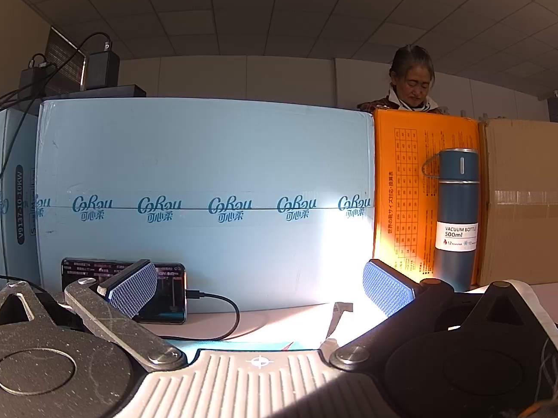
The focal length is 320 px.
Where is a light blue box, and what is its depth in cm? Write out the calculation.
Pixel: (252, 194)
Edge pixels: (202, 290), (207, 99)
Size in the image = sqrt((207 - 202)^2 + (290 - 99)^2) = 191 px
Actual size: about 23.4 cm
Distance = focal length * actual size / size in the image = 320 * 23.4 / 191 = 39.2 cm
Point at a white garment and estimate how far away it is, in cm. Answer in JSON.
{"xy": [398, 101], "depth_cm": 110.1}
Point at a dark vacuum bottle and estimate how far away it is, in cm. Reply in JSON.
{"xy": [457, 188], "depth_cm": 36.7}
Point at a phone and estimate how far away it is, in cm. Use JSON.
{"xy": [166, 307], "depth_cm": 34.0}
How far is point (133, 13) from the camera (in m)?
2.68
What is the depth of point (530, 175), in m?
0.37
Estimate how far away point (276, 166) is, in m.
0.40
